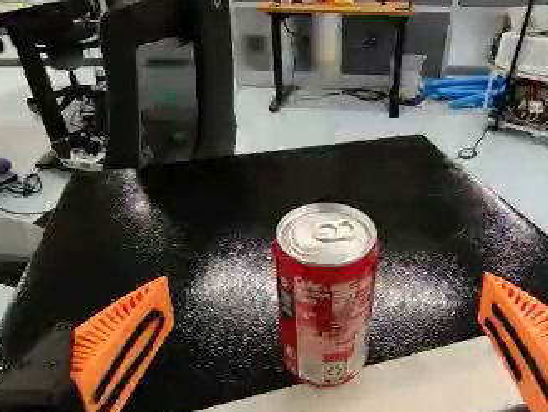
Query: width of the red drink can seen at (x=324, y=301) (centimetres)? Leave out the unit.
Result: 5.2
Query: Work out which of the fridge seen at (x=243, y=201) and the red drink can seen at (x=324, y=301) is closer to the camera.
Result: red drink can
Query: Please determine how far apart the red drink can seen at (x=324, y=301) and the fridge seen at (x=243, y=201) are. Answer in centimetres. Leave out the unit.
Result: 24.8
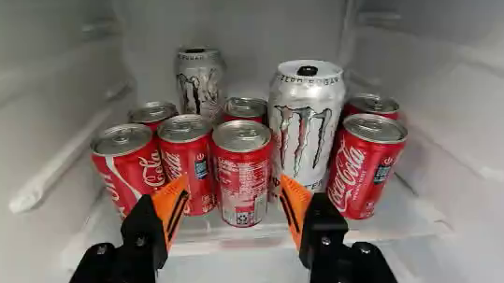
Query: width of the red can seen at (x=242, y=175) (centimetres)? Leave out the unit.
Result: 4.9
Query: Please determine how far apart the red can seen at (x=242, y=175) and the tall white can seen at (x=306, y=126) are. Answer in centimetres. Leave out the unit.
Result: 7.4
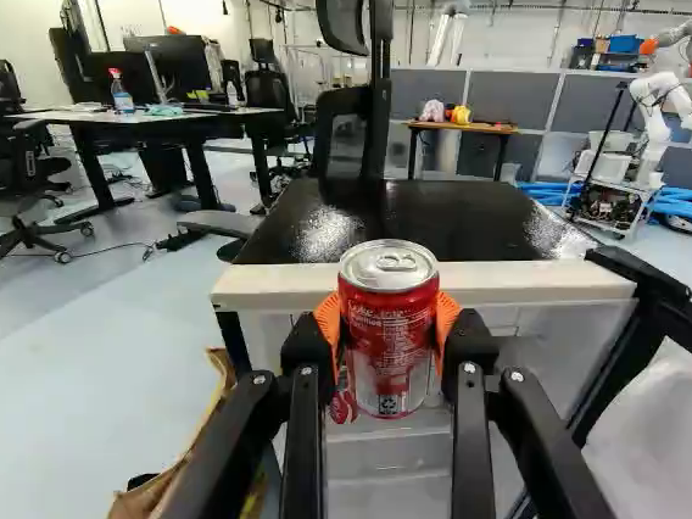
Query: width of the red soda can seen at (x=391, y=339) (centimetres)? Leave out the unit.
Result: 4.4
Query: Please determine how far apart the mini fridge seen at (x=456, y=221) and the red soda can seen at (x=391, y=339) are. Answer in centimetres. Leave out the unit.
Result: 31.9
